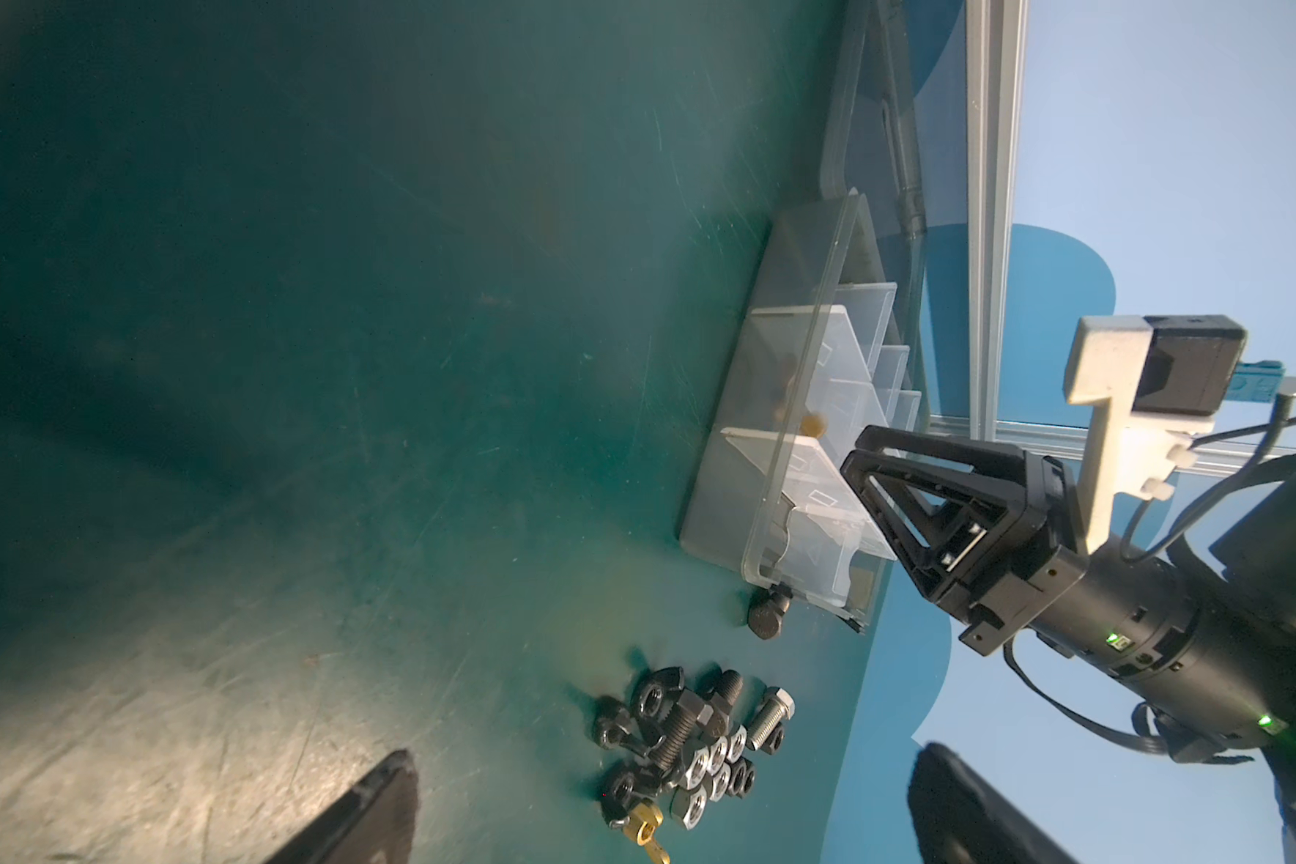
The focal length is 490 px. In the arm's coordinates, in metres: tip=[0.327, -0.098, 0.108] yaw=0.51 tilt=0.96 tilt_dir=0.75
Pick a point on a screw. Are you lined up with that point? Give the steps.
Screw: at (776, 709)
Spot straight below the gripper: (415, 589)
Offset right in the picture: about 0.251 m
Offset up in the picture: about -0.209 m
Picture right, in the arm's axes = (cos(yaw), sin(yaw)) = (cos(0.51), sin(0.51)) = (0.873, 0.488)
Picture up, in the arm's axes = (-sin(yaw), cos(yaw)) = (-0.488, 0.873)
Move = offset right * picture right + offset up * picture up = 0.251 * (0.873, 0.488) + (-0.209) * (-0.488, 0.873) = (0.321, -0.060) m
Target = tip + move = (0.327, -0.098) + (0.321, -0.060) = (0.648, -0.158) m
Length of the move = sqrt(0.321^2 + (-0.060)^2) = 0.327 m
Lined up (within 0.02 m)? 0.327 >= 0.02, so no
